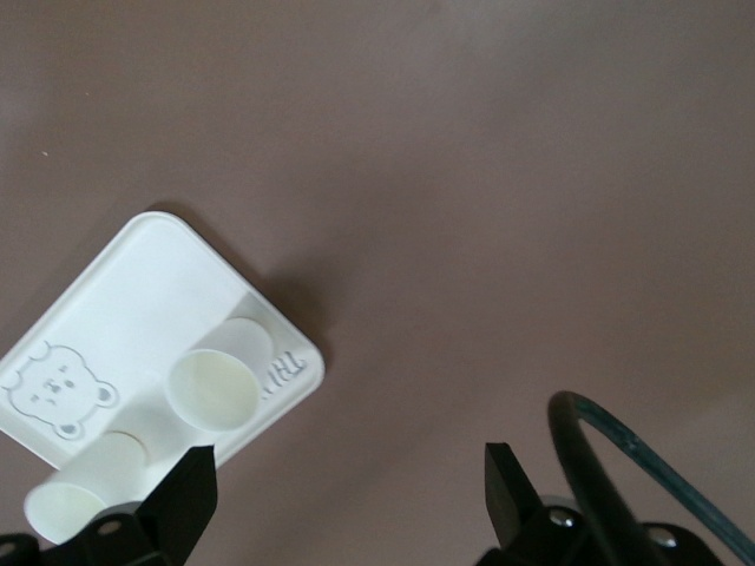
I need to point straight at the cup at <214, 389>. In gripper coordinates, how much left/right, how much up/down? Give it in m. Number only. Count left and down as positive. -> 0.126, 0.052
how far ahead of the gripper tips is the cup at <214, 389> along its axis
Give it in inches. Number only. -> 8.3
